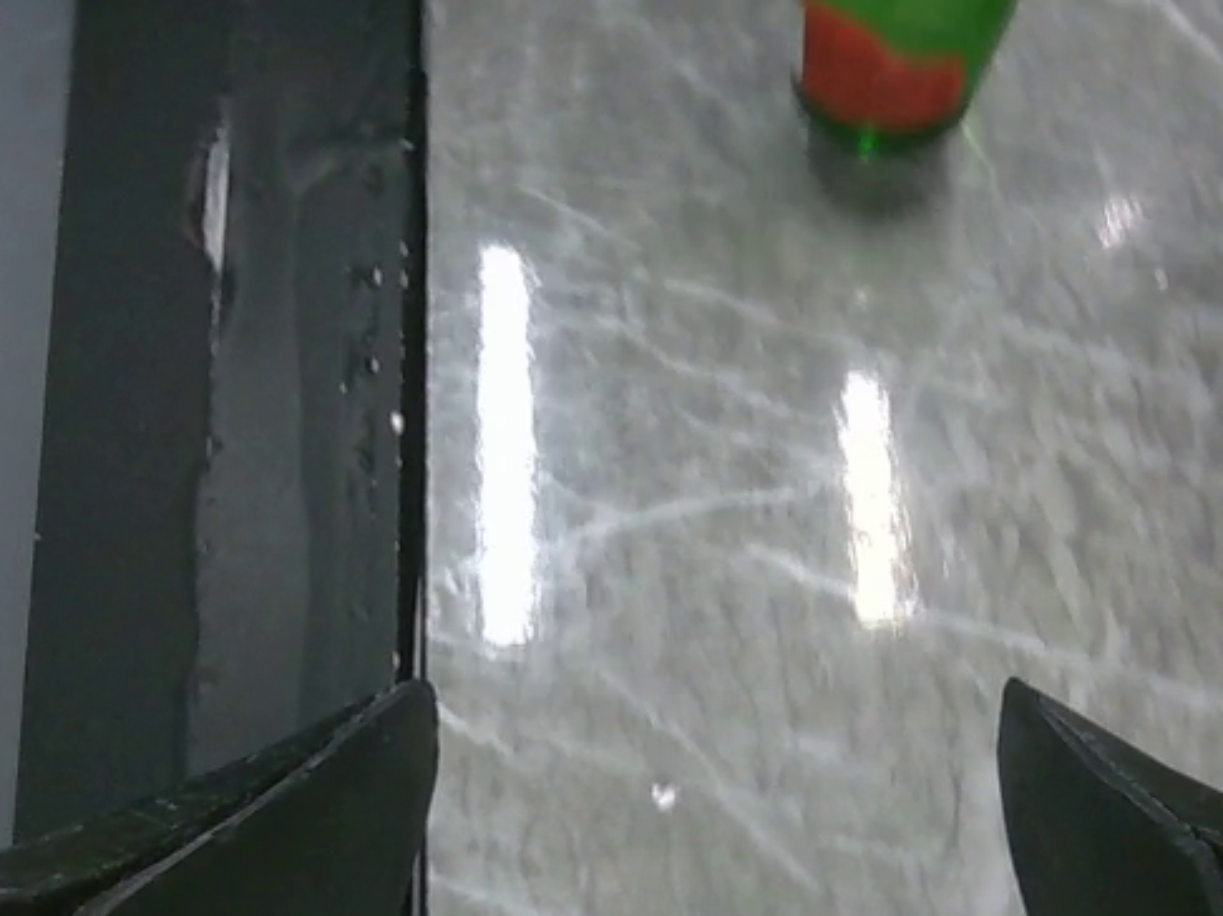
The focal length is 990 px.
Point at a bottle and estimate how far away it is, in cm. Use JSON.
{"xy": [897, 56], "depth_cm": 28.3}
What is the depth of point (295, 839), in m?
0.105
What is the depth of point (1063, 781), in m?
0.116
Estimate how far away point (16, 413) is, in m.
0.321
